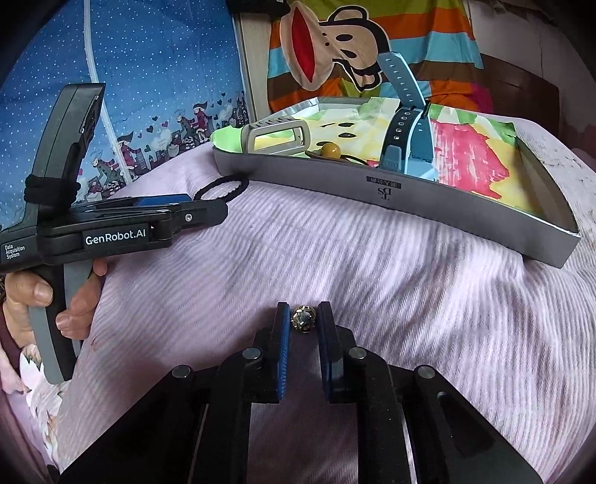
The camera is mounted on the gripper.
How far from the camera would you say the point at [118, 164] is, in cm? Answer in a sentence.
In this image, the depth of the point at [118, 164] is roughly 57.0 cm.
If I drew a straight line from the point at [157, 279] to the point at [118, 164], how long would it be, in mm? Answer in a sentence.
distance from the point at [157, 279] to the point at [118, 164] is roughly 768 mm
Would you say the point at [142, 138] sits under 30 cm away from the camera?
no
